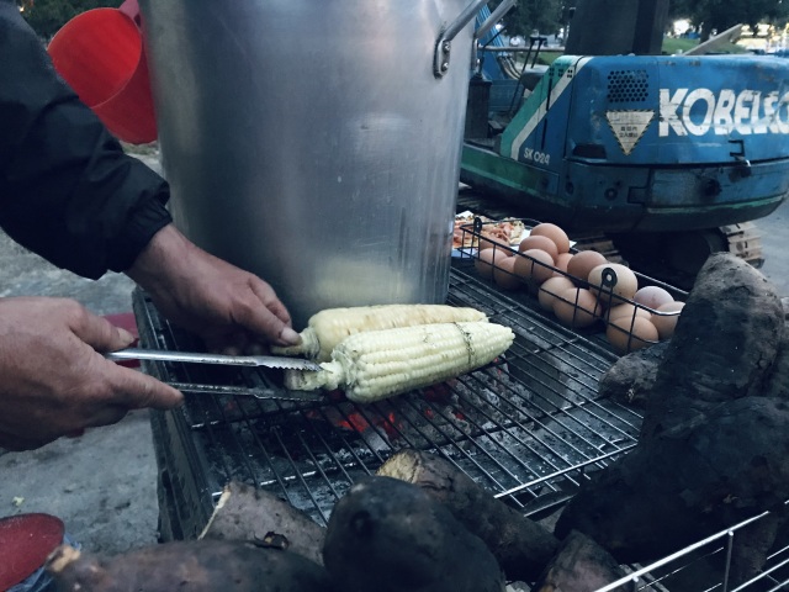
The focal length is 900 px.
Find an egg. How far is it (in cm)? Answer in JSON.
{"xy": [631, 333], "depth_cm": 85.4}
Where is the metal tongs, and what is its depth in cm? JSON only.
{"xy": [232, 363], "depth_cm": 66.6}
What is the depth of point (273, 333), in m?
0.743
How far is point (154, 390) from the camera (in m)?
0.647
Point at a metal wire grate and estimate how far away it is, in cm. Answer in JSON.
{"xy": [450, 418], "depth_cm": 77.7}
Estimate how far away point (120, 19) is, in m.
0.817
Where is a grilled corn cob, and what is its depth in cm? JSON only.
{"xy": [403, 359], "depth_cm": 75.4}
